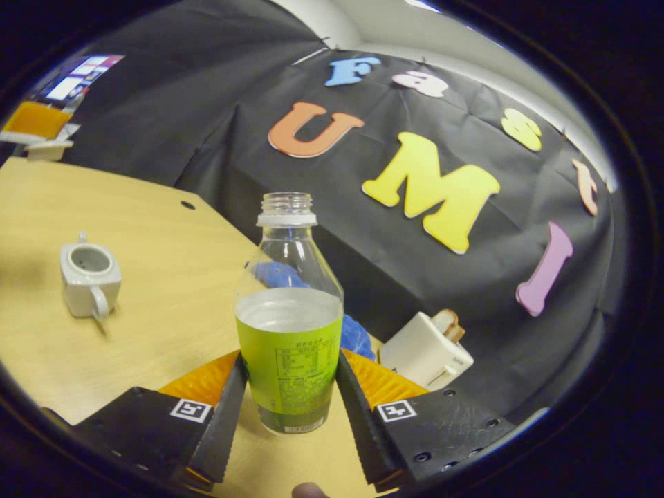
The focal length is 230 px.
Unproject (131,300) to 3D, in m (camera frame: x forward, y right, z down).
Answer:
(0.195, -0.258, 0.077)

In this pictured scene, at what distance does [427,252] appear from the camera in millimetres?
566

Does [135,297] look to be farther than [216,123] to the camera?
No

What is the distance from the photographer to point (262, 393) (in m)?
0.099

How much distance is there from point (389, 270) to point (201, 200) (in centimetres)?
77.9

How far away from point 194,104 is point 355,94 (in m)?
0.670

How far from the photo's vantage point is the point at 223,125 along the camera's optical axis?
83.2 cm

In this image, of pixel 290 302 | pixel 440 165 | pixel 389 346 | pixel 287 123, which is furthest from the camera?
pixel 287 123

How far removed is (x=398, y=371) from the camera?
35.8cm

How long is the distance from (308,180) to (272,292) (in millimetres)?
657

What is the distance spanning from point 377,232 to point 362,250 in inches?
2.69

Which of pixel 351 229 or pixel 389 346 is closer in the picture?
pixel 389 346

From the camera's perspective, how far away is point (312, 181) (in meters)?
0.687

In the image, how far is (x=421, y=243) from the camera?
22.62 inches

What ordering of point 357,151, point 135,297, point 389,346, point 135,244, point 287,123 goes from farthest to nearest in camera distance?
point 287,123 → point 357,151 → point 389,346 → point 135,244 → point 135,297

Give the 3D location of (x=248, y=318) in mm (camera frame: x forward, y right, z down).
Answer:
(94, -38, 37)

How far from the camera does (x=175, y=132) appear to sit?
0.618m

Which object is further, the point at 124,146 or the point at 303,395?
the point at 124,146

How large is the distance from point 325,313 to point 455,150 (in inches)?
30.21

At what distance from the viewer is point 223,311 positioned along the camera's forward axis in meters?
0.316

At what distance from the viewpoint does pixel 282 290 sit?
0.097 meters

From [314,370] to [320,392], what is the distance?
2.7cm

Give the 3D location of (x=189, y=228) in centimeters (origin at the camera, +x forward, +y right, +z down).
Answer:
(51.6, -38.6, -6.7)
